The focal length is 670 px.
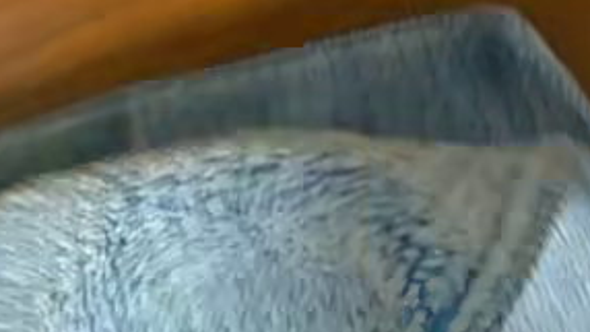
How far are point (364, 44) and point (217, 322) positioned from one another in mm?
82

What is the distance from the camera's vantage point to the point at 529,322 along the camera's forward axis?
0.511ft

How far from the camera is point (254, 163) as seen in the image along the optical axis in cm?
16.9

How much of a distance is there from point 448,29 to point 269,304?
82 millimetres

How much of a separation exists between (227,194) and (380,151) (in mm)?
41

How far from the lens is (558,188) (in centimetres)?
14.5

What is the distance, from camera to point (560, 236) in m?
0.148

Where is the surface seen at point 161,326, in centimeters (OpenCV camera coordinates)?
(-3.4, 4.2, 19.1)

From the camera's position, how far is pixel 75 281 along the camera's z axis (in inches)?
7.90

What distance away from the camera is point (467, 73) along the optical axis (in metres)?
0.161

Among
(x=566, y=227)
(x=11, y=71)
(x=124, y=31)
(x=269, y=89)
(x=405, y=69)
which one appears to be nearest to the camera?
(x=566, y=227)

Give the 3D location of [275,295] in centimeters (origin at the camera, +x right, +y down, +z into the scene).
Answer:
(-0.4, 3.2, 17.3)

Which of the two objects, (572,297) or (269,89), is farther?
(269,89)

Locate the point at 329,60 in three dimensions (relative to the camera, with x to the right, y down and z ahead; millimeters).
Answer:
(10, -28, 180)

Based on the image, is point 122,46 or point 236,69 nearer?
point 236,69

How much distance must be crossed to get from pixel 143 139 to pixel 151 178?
2.9 centimetres

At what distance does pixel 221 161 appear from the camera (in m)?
0.174

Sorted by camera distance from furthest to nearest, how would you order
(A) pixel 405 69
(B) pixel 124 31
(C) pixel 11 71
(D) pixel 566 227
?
(C) pixel 11 71
(B) pixel 124 31
(A) pixel 405 69
(D) pixel 566 227

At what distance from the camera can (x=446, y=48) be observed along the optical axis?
0.163 metres

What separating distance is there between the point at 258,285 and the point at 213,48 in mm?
71

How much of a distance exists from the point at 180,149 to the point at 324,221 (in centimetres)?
6.0

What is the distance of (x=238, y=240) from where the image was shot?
0.175m

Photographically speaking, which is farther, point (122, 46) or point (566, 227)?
point (122, 46)
